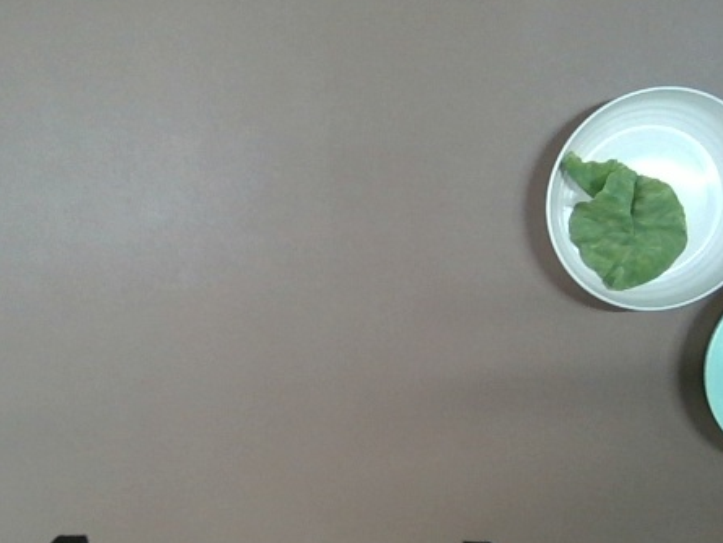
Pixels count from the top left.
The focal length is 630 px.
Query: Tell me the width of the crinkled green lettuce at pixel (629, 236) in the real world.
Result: 4.0 in
